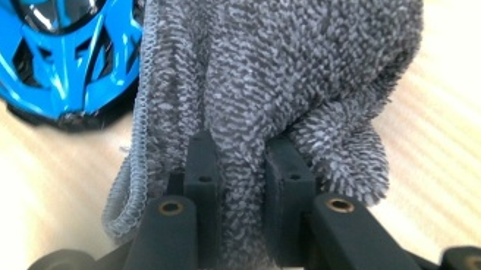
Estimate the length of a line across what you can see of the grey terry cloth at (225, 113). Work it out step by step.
Physical size ≈ 7.2 cm
Edges: (137, 98), (379, 139)
Size in the image = √((379 - 137)² + (139 - 98)²) = 245 px
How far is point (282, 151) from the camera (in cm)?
8.1
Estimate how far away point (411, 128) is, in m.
0.123
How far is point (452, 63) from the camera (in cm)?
12.9
